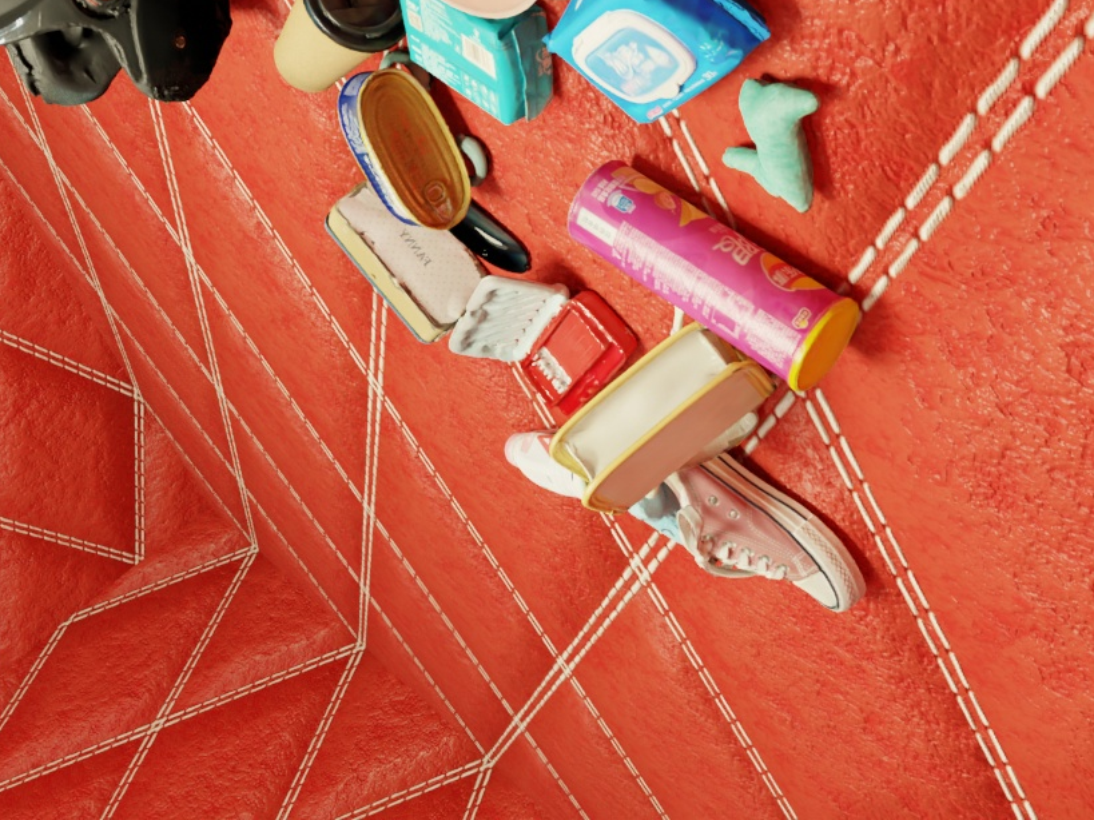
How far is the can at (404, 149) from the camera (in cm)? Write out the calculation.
Edge pixels: (362, 72), (447, 230)
Real size parallel to the image plane ≈ 15.4 cm
Apparent size = sqrt((447 - 362)^2 + (230 - 72)^2) = 179 px
Focal length ≈ 1230 px
Distance = focal length * real size / apparent size = 1230 * 15.4 / 179 = 105.8 cm
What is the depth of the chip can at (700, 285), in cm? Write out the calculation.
Edge pixels: (584, 180), (838, 355)
Real size parallel to the image plane ≈ 21.7 cm
Apparent size = sqrt((838 - 584)^2 + (355 - 180)^2) = 308 px
Distance = focal length * real size / apparent size = 1230 * 21.7 / 308 = 86.7 cm
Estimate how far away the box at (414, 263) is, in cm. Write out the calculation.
Edge pixels: (353, 188), (460, 316)
Real size parallel to the image plane ≈ 16.6 cm
Apparent size = sqrt((460 - 353)^2 + (316 - 188)^2) = 167 px
Distance = focal length * real size / apparent size = 1230 * 16.6 / 167 = 122.3 cm
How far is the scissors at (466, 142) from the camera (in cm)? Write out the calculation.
Edge pixels: (388, 51), (486, 176)
Real size parallel to the image plane ≈ 14.4 cm
Apparent size = sqrt((486 - 388)^2 + (176 - 51)^2) = 159 px
Distance = focal length * real size / apparent size = 1230 * 14.4 / 159 = 111.4 cm
